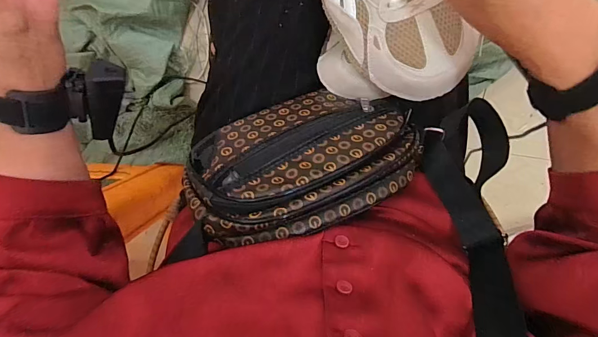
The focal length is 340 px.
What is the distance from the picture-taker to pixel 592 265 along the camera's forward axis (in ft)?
0.82

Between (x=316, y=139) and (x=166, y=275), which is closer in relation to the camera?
(x=166, y=275)

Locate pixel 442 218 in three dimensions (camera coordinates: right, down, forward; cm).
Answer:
(14.6, 5.1, 35.1)

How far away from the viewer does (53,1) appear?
0.847ft

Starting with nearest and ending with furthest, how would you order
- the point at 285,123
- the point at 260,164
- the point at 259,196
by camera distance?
the point at 259,196, the point at 260,164, the point at 285,123

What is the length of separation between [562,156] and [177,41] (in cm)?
77.9

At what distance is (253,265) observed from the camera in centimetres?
25.5

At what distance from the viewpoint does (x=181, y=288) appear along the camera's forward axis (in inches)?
9.25

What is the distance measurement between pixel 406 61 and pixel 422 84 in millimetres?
27

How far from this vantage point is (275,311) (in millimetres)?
238

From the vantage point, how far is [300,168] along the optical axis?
28.5 centimetres

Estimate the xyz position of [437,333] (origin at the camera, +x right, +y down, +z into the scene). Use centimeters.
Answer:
(9.5, 11.3, 23.6)

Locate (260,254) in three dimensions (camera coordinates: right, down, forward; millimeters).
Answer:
(-30, 66, 263)

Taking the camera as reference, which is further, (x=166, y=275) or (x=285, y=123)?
(x=285, y=123)

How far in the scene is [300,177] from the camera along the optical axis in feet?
0.91

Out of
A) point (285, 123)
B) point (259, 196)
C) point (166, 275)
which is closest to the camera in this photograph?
point (166, 275)

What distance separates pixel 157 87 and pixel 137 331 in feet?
2.24

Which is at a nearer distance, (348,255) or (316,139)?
(348,255)

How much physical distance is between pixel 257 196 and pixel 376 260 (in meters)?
0.11

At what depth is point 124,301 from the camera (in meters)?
0.22

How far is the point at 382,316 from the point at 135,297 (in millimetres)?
165

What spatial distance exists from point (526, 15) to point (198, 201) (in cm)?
27.3

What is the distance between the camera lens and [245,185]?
279 millimetres
